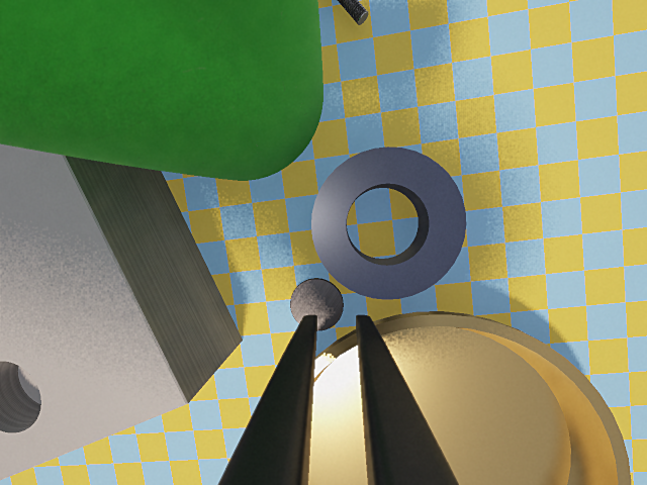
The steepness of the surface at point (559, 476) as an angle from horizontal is 0°.
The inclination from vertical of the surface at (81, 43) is 1°.
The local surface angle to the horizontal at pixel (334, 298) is 0°.
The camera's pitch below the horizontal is 83°.
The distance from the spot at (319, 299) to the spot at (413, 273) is 45mm.
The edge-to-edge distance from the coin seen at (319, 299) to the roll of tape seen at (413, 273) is 6mm.
